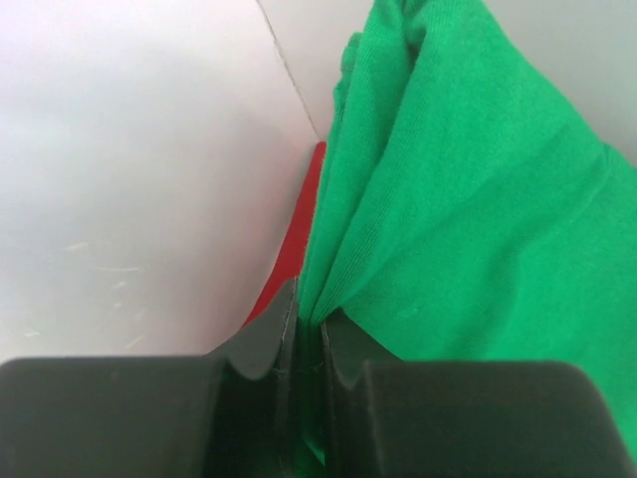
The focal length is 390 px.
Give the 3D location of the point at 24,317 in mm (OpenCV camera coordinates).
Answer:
(-113, 29, 152)

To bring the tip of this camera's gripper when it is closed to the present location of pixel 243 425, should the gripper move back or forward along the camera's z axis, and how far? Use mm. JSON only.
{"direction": "back", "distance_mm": 96}

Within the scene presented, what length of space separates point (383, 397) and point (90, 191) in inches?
6.42

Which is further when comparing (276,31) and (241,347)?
(276,31)

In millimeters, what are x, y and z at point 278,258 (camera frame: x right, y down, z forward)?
(-24, 12, 290)

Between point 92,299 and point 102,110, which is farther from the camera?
point 92,299

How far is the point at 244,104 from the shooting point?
22.5 cm

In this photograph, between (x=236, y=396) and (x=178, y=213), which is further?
(x=178, y=213)

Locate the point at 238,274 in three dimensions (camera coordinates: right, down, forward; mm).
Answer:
(-50, 22, 272)

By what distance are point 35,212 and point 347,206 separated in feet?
0.383

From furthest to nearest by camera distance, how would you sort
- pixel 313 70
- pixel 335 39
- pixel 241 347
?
pixel 313 70
pixel 335 39
pixel 241 347

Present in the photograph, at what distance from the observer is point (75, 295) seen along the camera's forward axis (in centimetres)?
16.8

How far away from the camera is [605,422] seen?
0.100ft

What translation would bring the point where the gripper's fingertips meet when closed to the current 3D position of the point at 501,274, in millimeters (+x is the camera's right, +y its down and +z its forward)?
(81, -5, 13)

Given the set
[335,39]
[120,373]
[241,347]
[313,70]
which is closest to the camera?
[120,373]

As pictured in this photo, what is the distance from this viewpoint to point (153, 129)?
6.99 inches

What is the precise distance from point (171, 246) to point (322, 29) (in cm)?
14.0

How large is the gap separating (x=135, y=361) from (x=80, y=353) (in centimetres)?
17.7

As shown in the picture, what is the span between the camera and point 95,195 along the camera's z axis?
0.162m

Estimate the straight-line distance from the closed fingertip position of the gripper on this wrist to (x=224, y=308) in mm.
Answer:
136

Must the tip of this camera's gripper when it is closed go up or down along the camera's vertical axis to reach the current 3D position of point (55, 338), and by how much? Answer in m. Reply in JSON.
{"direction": "down", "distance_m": 0.023}

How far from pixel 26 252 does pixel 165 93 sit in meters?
0.089

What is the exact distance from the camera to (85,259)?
0.550 feet

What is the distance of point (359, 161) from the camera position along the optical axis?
0.377ft

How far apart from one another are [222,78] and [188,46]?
0.088ft

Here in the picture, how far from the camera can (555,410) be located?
31mm

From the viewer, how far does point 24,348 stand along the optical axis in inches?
6.14
